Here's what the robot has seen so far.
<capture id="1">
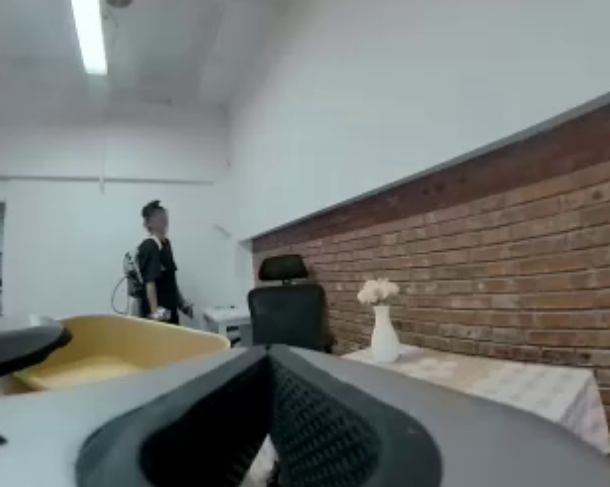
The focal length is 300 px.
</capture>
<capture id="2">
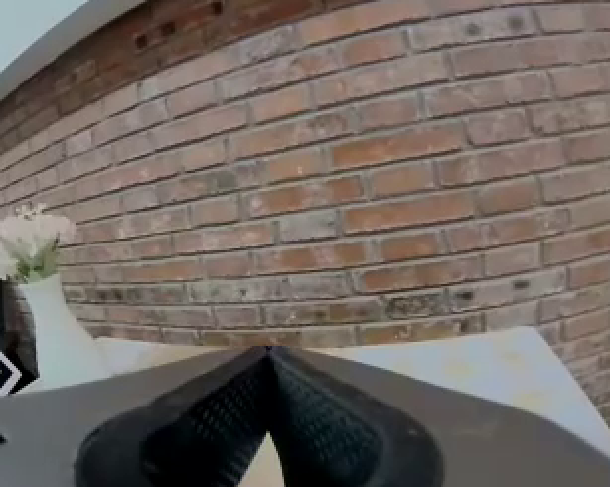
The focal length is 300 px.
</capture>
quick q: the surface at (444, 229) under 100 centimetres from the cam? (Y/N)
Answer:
Y.
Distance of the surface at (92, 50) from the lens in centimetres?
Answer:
About 55 centimetres.
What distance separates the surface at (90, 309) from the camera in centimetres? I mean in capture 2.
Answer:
About 78 centimetres.
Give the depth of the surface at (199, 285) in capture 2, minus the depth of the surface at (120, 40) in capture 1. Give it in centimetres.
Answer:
-140 centimetres.
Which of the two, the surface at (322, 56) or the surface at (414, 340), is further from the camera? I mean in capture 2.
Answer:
The surface at (414, 340).
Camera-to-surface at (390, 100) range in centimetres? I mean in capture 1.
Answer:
About 122 centimetres.
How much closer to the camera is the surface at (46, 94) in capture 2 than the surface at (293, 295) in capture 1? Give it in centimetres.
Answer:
145 centimetres.
